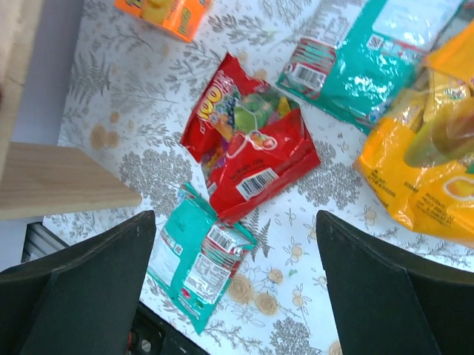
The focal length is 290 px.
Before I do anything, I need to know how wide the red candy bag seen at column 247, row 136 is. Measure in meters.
Roughly 0.144 m.
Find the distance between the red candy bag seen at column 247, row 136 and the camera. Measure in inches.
Roughly 11.6 in.
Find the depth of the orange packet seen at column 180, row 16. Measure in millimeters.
Roughly 383 mm.
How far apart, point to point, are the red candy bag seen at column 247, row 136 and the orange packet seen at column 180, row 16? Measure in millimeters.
Roughly 212 mm.
